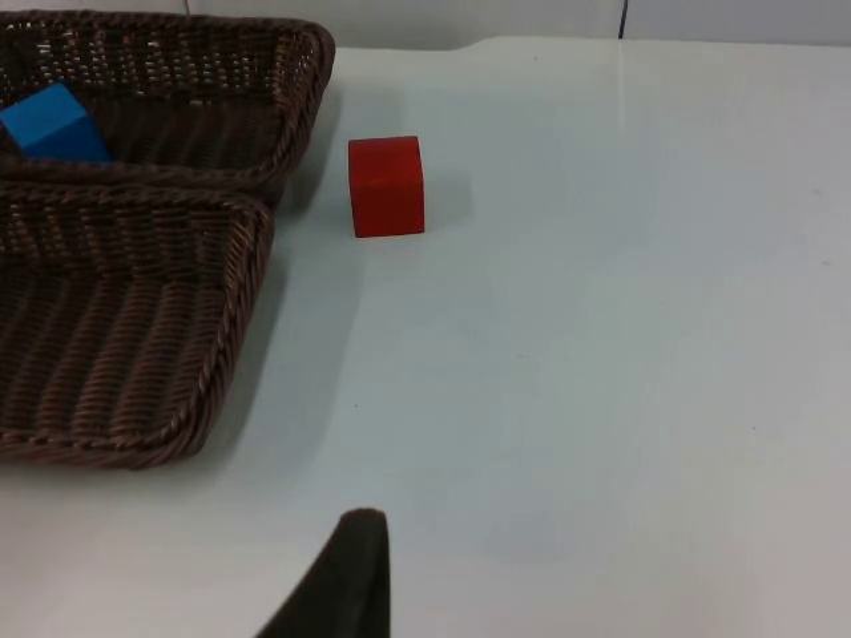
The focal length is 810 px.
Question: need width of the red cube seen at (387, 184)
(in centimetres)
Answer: 4.9 centimetres

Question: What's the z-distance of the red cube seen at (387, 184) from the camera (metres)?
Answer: 0.540 metres

